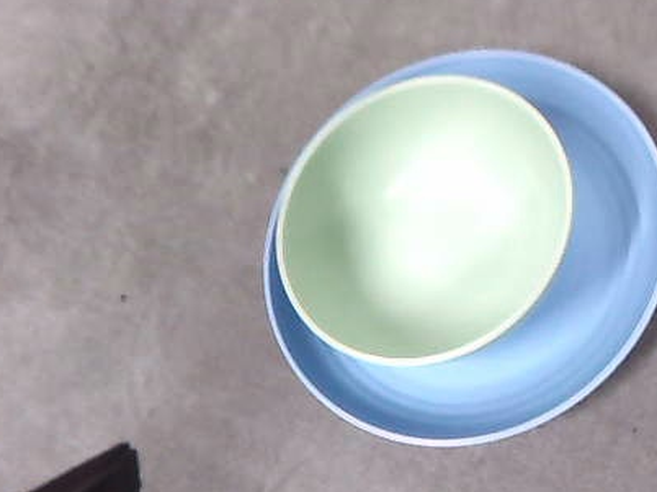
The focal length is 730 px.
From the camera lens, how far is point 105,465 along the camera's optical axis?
0.379ft

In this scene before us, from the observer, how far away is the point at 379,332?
33.2 cm

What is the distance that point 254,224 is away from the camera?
0.430 m

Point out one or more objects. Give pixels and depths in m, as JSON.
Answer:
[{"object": "plate", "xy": [616, 249], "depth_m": 0.335}, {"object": "bowl", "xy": [425, 216], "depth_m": 0.367}]

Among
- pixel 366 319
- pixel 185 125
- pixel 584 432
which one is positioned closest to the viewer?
pixel 584 432

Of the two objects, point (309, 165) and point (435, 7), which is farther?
point (435, 7)

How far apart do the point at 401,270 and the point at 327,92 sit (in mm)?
132

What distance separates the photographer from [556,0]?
1.302ft

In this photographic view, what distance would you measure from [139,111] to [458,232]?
0.810 ft

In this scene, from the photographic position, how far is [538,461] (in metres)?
0.318

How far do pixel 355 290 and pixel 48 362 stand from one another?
0.698ft

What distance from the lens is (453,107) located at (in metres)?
0.336

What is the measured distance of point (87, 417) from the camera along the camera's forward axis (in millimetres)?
432

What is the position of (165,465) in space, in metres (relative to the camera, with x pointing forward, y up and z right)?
(0.399, -0.117, -0.086)

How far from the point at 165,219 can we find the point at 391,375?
0.598 feet

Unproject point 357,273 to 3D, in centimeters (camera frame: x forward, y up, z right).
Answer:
(36.2, -1.4, 1.4)

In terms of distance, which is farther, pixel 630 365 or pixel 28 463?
pixel 28 463

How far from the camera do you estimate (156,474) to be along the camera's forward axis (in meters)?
0.400
